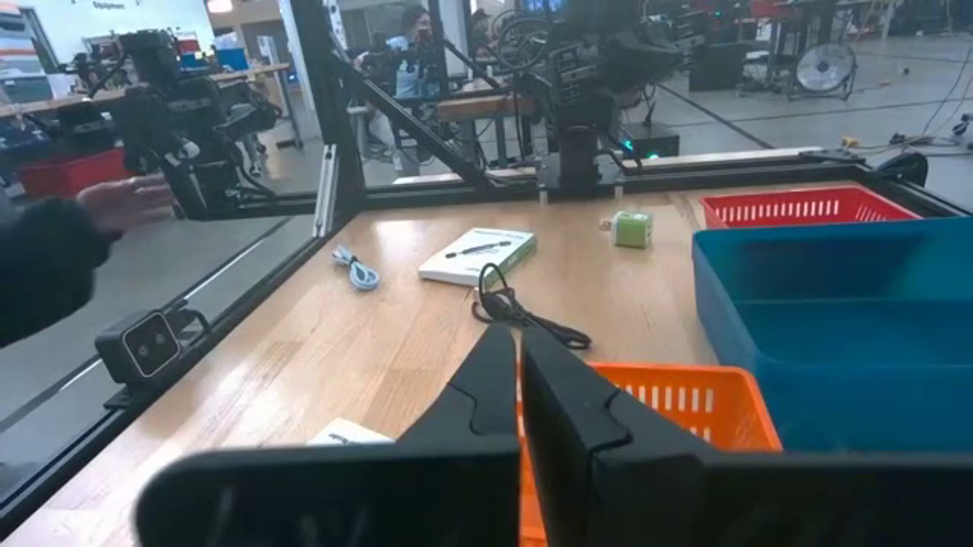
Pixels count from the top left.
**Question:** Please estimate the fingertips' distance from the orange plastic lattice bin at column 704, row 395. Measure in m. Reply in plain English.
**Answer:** Straight-line range from the fingertips to the orange plastic lattice bin at column 704, row 395: 0.194 metres.

